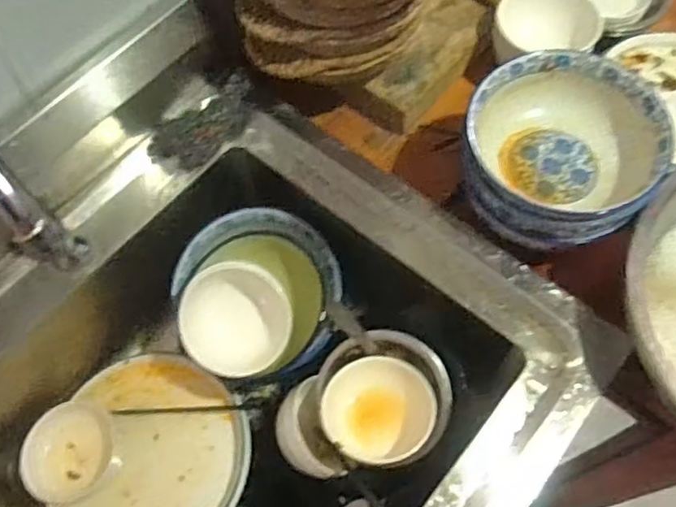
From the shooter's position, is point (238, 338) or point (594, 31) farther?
point (594, 31)

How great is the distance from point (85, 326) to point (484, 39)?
1.985ft

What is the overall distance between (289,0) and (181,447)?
51.7 centimetres

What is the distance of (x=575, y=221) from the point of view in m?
0.62

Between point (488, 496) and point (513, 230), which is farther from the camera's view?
point (513, 230)

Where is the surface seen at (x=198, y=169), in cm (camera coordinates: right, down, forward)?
(-15.7, -9.5, 72.5)

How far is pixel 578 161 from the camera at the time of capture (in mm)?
691

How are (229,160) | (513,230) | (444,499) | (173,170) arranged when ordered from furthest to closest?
(229,160) → (173,170) → (513,230) → (444,499)

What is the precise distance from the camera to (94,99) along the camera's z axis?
0.68 meters

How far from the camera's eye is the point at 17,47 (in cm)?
59.6

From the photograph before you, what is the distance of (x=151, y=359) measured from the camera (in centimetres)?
80.6

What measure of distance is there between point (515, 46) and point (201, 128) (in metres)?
0.38

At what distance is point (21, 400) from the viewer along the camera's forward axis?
714mm

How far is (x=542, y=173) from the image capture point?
68.5 cm

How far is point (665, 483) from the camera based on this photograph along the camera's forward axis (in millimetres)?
832

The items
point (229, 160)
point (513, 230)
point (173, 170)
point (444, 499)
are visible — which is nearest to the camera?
point (444, 499)

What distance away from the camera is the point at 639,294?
1.920 feet

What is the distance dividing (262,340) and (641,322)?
379 millimetres

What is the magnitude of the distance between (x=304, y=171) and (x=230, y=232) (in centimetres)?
12.6

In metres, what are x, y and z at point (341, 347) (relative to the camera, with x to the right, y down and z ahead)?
(0.004, 0.106, 0.729)

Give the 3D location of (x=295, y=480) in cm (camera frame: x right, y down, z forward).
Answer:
(-4.9, 25.8, 73.3)

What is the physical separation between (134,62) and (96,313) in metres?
0.30
